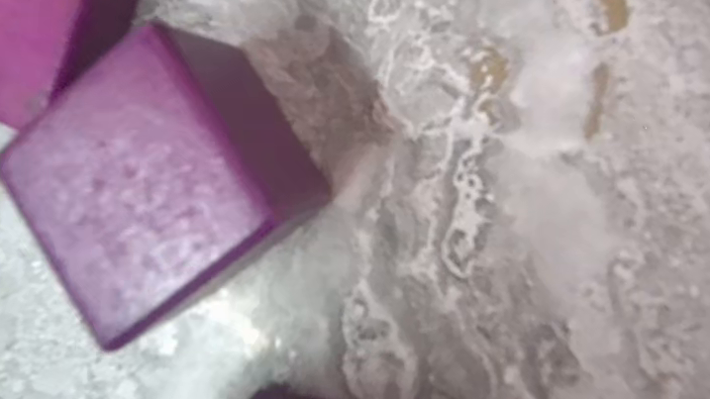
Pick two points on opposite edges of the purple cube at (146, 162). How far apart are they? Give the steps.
Physical size ≈ 2.9 cm
Edge pixels: (86, 74), (223, 275)
Size in pixels = √((223 - 86)² + (275 - 74)²) = 243 px
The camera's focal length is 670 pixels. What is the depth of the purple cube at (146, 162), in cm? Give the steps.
Depth = focal length × physical size / size in pixels = 670 × 2.9 / 243 = 8.0 cm
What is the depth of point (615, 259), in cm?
9.9
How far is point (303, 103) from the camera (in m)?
0.109
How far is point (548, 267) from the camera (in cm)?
10.1
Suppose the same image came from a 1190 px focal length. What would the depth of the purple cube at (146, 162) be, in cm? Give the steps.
Depth = focal length × physical size / size in pixels = 1190 × 2.9 / 243 = 14.2 cm
